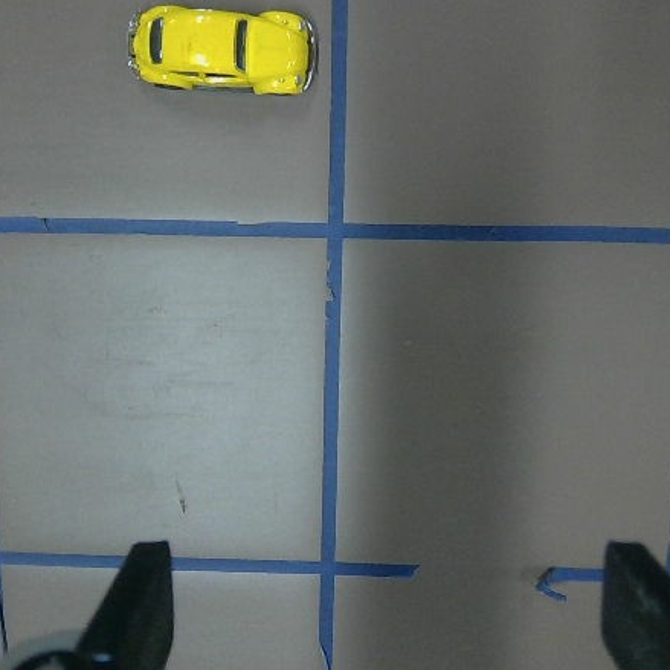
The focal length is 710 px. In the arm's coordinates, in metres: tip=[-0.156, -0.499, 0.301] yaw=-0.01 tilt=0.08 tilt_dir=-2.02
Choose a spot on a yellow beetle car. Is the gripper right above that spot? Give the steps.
Yellow beetle car: pixel (182, 48)
Going straight down, the gripper lands at: (363, 308)
Error right in the image ≈ -0.107 m
Error up in the image ≈ 0.162 m
Image right, in the arm's axes = (cos(yaw), sin(yaw)) = (cos(-0.01), sin(-0.01)) = (1.000, -0.010)
Image up, in the arm's axes = (-sin(yaw), cos(yaw)) = (0.010, 1.000)
Move = error right × image right + error up × image up = -0.107 × (1.000, -0.010) + 0.162 × (0.010, 1.000) = (-0.105, 0.163) m
Goal = tip + move = (-0.156, -0.499) + (-0.105, 0.163) = (-0.261, -0.336) m
Length of the move = √((-0.105)² + 0.163²) = 0.194 m
Lined up (within 0.02 m)? 0.194 ≥ 0.02, so no
